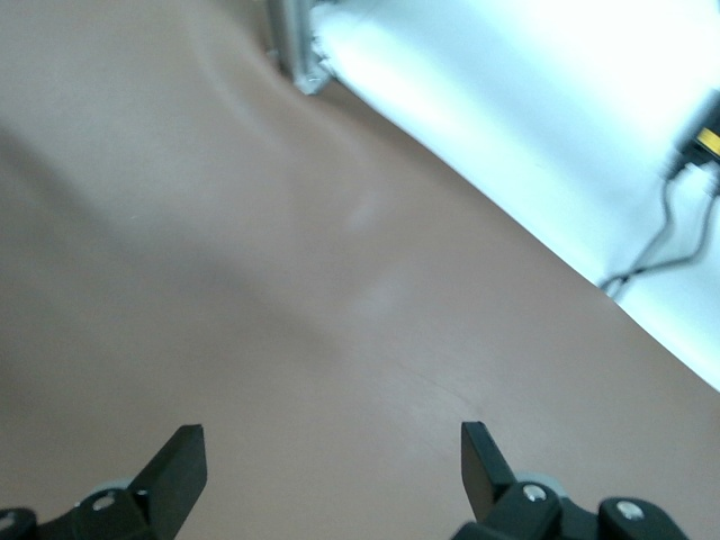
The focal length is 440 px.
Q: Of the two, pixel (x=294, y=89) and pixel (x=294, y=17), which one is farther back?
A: pixel (x=294, y=89)
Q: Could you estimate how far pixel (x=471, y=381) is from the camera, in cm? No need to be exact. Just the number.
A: 51
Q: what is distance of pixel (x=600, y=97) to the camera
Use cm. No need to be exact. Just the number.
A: 55
